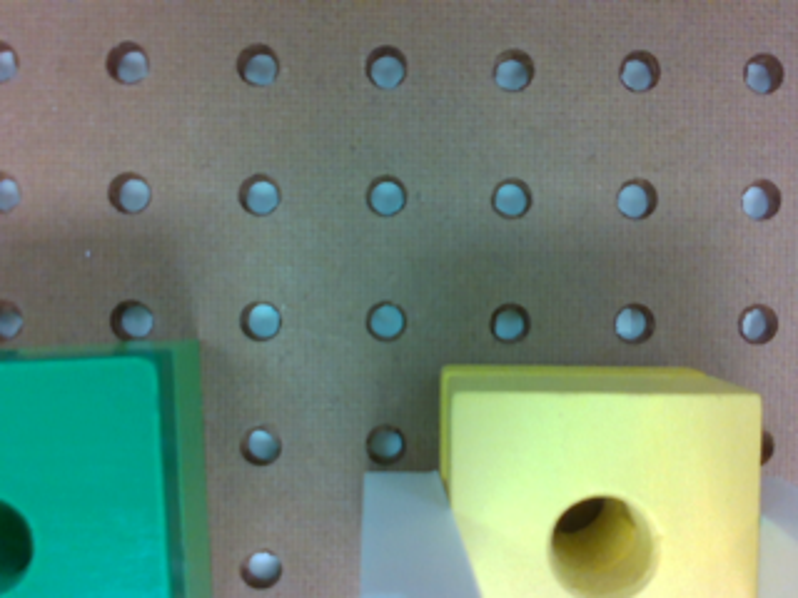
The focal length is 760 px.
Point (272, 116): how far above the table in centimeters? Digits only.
0.0
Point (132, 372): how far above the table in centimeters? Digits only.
3.0
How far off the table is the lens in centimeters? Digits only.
15.5
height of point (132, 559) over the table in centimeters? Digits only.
3.1
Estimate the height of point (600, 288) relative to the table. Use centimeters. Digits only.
0.0
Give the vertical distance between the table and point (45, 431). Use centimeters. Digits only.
3.1
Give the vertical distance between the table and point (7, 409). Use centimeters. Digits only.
3.1
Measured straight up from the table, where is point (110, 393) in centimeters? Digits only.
3.1
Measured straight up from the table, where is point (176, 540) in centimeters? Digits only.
2.6
